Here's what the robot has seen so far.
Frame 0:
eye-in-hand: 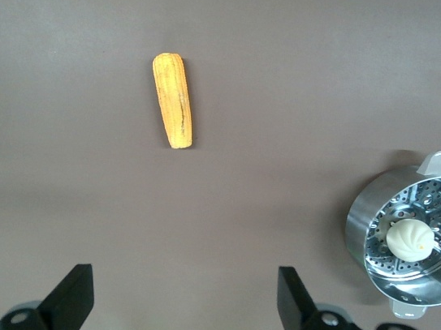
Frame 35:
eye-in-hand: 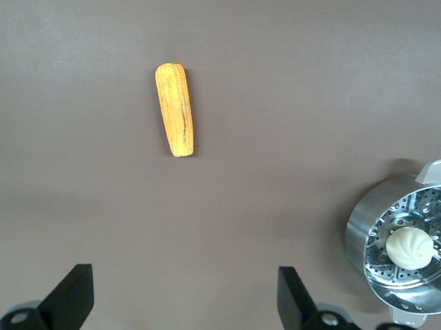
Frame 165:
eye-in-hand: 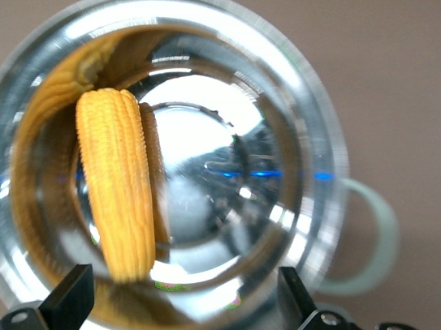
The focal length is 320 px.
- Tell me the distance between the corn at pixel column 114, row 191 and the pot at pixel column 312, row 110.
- 14.9 centimetres
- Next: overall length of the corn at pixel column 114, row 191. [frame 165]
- 15.2 centimetres
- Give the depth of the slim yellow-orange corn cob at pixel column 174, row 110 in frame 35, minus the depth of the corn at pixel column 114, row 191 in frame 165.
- 27.9 centimetres
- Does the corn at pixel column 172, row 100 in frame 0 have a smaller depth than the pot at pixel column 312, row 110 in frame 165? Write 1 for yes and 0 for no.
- 0
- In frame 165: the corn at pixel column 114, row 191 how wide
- 4.6 centimetres
